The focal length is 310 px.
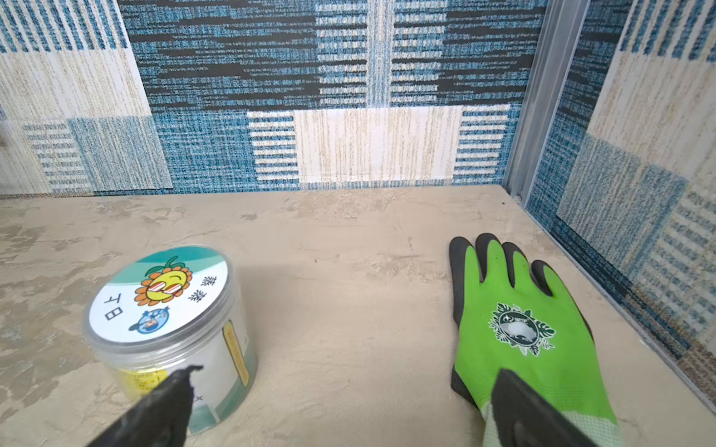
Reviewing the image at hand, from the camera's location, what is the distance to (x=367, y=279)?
316 millimetres

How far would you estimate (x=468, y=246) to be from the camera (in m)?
0.318

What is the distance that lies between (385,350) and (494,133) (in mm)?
381

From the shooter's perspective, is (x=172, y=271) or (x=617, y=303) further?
(x=617, y=303)

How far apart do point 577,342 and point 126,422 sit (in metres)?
0.278

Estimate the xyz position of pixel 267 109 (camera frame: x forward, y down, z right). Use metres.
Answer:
(0.450, -0.161, -0.137)

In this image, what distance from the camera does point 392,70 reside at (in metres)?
0.436

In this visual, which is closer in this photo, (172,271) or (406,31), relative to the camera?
(172,271)

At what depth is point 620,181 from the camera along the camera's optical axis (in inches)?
13.61

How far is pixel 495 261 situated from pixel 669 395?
139 millimetres

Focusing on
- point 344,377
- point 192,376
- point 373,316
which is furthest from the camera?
point 373,316

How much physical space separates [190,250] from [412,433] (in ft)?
0.619

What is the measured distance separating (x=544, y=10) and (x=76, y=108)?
0.667m

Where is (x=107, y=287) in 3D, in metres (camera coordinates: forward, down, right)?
(0.182, 0.037, -0.154)

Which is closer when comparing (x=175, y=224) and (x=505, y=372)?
(x=505, y=372)

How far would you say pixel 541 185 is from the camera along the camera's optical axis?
0.481 metres

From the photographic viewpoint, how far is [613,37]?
346 millimetres

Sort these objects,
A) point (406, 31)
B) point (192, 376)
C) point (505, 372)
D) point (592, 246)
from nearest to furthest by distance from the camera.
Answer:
point (505, 372) → point (192, 376) → point (592, 246) → point (406, 31)

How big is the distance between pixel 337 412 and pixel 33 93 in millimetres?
578

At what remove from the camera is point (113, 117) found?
0.439 m

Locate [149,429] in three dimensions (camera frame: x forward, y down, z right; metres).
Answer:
(0.073, 0.047, -0.051)

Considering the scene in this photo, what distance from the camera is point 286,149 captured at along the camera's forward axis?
0.482 m

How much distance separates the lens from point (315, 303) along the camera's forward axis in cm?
29.0
